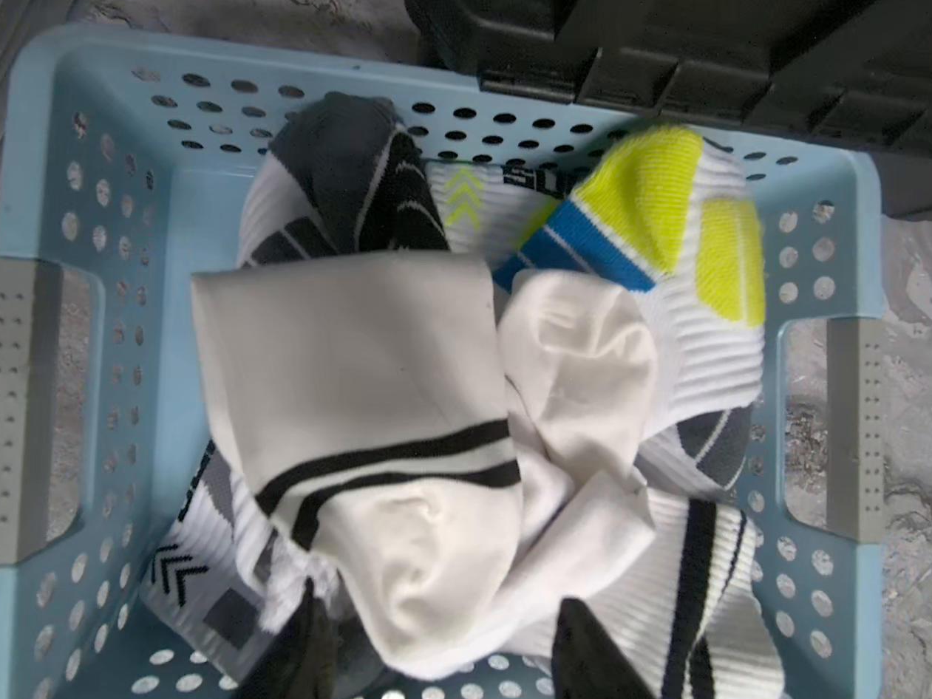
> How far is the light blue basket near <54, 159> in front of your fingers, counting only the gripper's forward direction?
Looks like 90 millimetres.
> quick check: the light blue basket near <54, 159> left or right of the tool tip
Going by the photo, left.
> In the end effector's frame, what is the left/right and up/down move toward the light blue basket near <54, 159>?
Move the gripper 114 millimetres left and 69 millimetres up.
